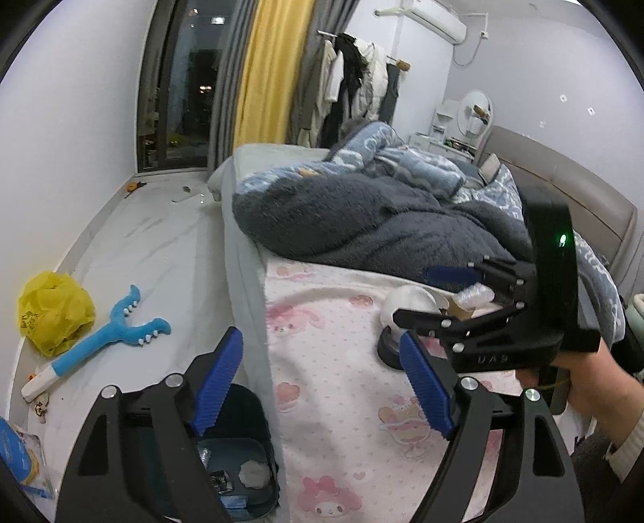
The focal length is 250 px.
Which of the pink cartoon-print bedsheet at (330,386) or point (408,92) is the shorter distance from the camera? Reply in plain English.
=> Weighing the pink cartoon-print bedsheet at (330,386) against point (408,92) for camera distance, the nearer is the pink cartoon-print bedsheet at (330,386).
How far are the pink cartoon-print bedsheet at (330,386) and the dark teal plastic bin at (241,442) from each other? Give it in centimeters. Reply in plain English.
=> The vector from the pink cartoon-print bedsheet at (330,386) to the dark teal plastic bin at (241,442) has a length of 44.6 cm.
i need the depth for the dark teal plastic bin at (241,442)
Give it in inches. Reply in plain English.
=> Along the camera's viewing axis, the dark teal plastic bin at (241,442) is 18.1 in out.
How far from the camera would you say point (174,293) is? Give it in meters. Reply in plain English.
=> Seen from the camera, point (174,293) lies at a depth of 0.817 m.
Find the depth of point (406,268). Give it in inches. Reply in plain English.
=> From where the picture was taken, point (406,268) is about 13.4 in away.
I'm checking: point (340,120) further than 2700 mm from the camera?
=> no
